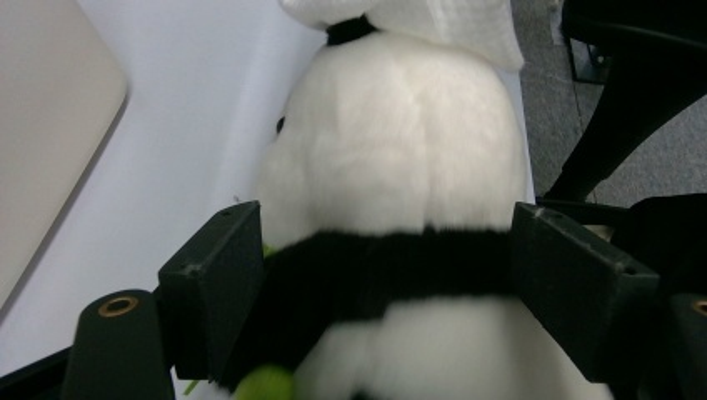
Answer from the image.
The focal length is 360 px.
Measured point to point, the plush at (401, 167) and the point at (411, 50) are five centimetres apart.
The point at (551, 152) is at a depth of one hundred eight centimetres.
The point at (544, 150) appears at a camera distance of one hundred eight centimetres.
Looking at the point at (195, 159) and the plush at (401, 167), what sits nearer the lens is the plush at (401, 167).
